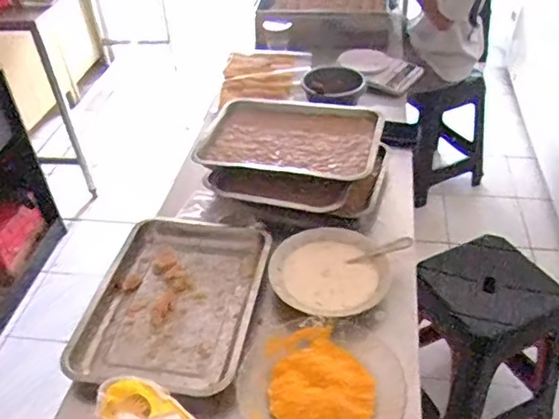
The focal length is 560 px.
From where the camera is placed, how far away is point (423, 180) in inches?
90.14

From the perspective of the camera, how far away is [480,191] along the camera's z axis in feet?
6.88

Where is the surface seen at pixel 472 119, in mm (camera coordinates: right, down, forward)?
(715, -333, 2059)

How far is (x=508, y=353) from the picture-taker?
55.25 inches

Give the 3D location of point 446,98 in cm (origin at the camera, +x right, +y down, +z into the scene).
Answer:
(60.4, -40.3, 201.0)

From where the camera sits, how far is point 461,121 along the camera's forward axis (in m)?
2.10

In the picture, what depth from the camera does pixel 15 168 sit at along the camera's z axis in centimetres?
189.5

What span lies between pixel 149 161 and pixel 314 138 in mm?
1588

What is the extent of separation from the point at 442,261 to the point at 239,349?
0.72 m

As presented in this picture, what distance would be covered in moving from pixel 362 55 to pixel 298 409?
1033mm

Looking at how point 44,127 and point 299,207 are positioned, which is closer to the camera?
point 299,207

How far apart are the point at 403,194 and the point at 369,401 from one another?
0.46m

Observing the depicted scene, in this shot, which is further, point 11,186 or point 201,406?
point 11,186

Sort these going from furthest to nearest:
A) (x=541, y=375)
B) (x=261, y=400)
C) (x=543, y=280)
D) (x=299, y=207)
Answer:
(x=541, y=375)
(x=543, y=280)
(x=299, y=207)
(x=261, y=400)

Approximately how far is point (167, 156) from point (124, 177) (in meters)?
0.21

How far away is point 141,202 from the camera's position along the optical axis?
223.4 cm

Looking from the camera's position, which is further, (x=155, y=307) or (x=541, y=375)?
(x=541, y=375)

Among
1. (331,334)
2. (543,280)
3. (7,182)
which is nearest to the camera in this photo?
(331,334)

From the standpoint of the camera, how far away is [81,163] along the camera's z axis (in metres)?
2.24

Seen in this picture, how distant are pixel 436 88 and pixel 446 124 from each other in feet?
0.75

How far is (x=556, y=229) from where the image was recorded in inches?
76.44

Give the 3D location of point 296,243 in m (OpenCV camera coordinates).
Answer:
(0.028, 0.058, 0.928)

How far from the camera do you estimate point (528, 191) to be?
238.2cm
